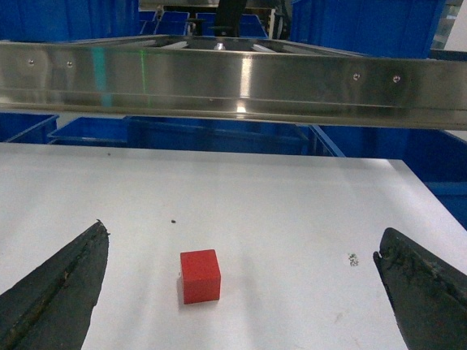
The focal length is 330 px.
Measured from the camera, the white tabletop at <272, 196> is 47 centimeters away.
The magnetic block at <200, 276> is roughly 4 centimeters across.
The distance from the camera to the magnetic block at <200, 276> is 30 centimeters.
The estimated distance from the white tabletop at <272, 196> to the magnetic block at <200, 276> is 21 centimeters.
